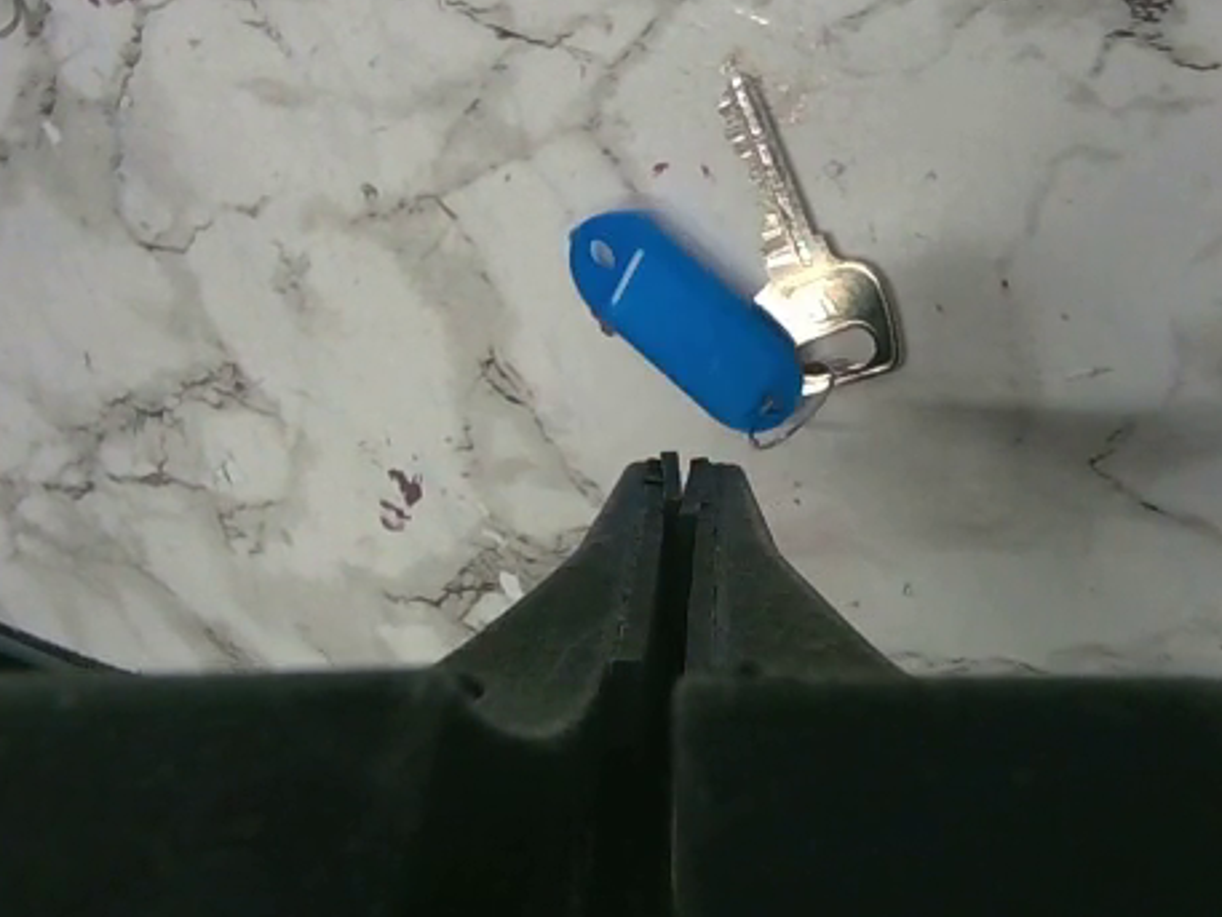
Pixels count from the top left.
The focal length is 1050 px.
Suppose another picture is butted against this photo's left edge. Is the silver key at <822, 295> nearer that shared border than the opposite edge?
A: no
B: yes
A
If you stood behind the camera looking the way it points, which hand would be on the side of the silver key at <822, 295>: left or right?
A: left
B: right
B
